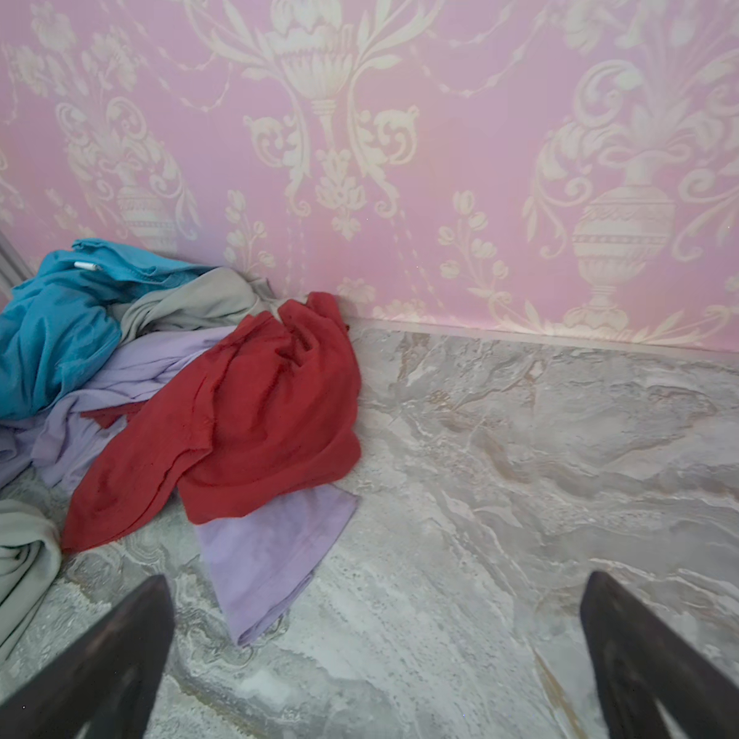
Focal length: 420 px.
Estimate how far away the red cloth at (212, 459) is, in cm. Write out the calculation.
Actual size ≈ 12.3 cm
Edge pixels: (179, 372), (234, 517)
Apparent size = √((234 - 179)² + (517 - 372)²) = 155 px
Distance from the camera = focal length · actual size / apparent size = 420 · 12.3 / 155 = 33.3 cm
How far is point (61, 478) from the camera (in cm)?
40.9
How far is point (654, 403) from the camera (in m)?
0.387
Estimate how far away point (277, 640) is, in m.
0.296
